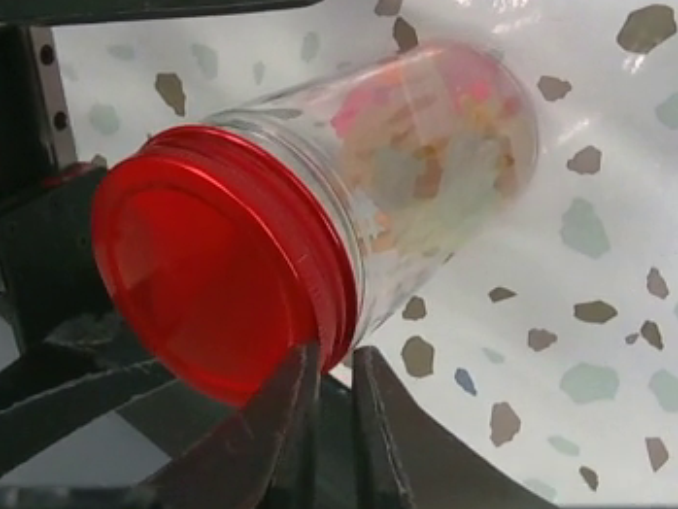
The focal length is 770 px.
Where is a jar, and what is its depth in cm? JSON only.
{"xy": [271, 226], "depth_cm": 14.1}
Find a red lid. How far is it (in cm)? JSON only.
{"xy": [222, 263], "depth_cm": 15.1}
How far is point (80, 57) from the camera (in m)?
0.34
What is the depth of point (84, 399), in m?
0.21
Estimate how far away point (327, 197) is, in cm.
15.1
